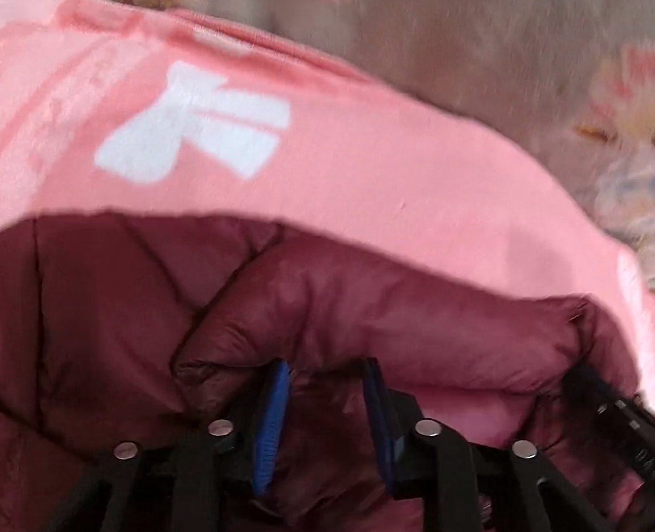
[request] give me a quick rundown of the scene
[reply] A gripper with black arms and blue pads is held open over a shiny, dark red padded item. Behind that is pink fabric with a white bow print. A faded floral surface shows at the top right.
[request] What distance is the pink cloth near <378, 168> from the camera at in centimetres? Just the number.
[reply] 18.6
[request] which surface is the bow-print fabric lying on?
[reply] the faded floral one
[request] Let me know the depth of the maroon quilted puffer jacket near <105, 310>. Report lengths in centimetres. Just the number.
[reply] 8.6
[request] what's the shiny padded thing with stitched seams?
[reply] a puffer-style garment, probably a jacket
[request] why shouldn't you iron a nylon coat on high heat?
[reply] the nylon can melt
